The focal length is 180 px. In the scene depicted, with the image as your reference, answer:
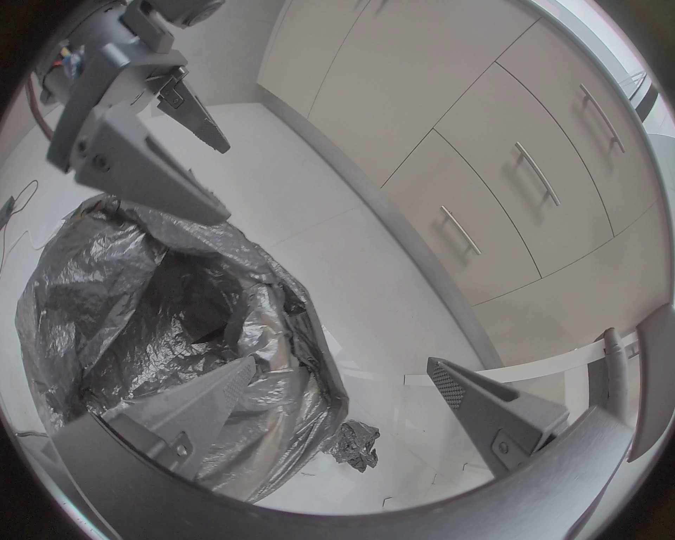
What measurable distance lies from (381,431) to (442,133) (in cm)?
69.3

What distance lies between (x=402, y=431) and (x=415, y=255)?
52.8 cm

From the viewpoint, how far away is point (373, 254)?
535mm

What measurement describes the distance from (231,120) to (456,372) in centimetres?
91.8

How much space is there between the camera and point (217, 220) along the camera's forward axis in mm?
75

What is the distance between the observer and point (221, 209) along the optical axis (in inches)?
2.99

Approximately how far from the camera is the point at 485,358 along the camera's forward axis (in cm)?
55.6

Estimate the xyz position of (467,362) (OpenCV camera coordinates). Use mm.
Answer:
(479, 342, 539)

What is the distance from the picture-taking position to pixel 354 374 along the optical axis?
36.1 centimetres

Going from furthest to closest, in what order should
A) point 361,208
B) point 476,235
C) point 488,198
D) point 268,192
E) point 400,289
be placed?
point 361,208, point 400,289, point 268,192, point 476,235, point 488,198

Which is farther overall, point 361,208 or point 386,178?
point 361,208

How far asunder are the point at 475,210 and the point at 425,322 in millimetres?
348

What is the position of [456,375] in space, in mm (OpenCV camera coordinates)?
(51, 46, 63)

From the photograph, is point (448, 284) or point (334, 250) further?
point (448, 284)

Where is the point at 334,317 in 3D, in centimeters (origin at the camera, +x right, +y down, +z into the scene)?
(-0.9, 10.5, 39.6)

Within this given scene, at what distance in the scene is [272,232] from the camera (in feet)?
1.36

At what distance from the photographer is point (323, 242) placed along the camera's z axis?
18.54 inches

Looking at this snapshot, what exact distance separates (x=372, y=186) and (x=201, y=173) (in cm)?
51.3

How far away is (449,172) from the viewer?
359mm

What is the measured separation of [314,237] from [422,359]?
0.45 meters

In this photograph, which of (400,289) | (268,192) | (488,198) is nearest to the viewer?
(488,198)

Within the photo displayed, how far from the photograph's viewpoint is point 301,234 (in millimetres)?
449

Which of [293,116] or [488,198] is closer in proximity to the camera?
[488,198]
